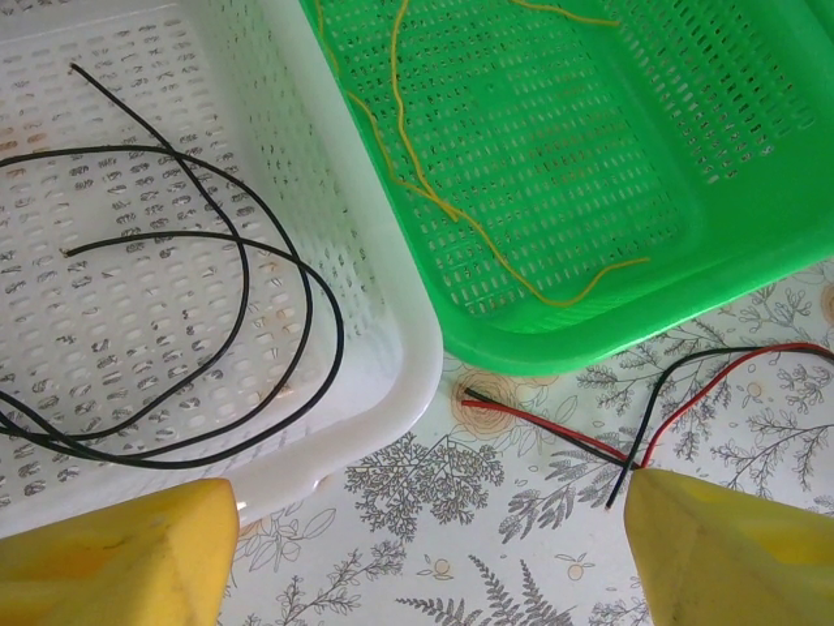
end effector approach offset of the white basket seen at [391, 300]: 10.8 cm
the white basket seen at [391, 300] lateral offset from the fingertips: 1.4 cm to the left
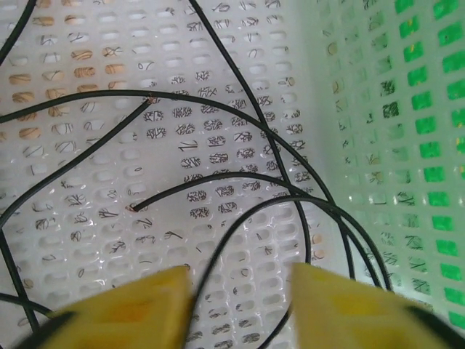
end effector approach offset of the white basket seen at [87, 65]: 9.1 cm
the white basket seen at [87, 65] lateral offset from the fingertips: 8.1 cm to the left
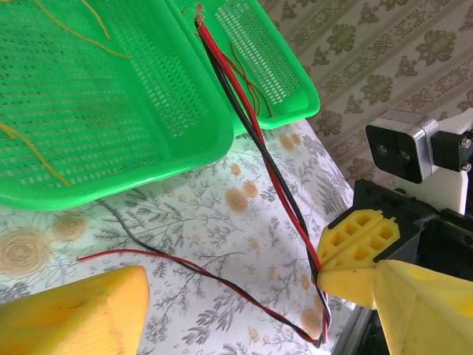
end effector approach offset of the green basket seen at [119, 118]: 30.2 cm
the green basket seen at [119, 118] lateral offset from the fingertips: 17.3 cm to the left
